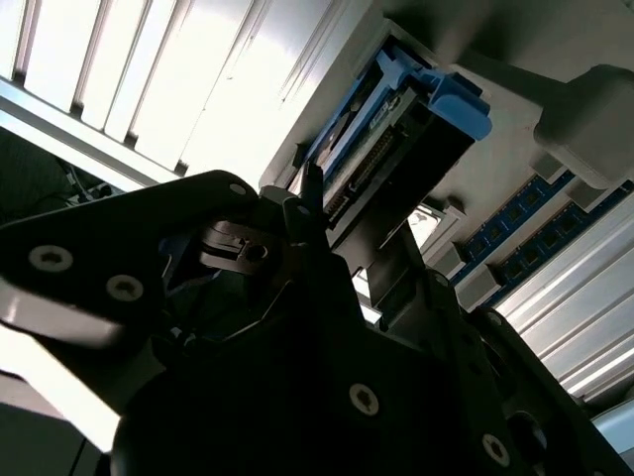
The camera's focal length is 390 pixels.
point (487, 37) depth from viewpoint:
9.0 inches
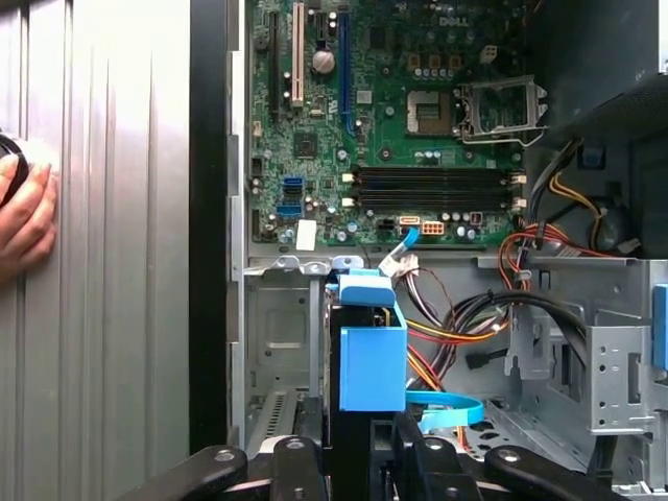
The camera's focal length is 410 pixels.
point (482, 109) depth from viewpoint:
14.4 inches
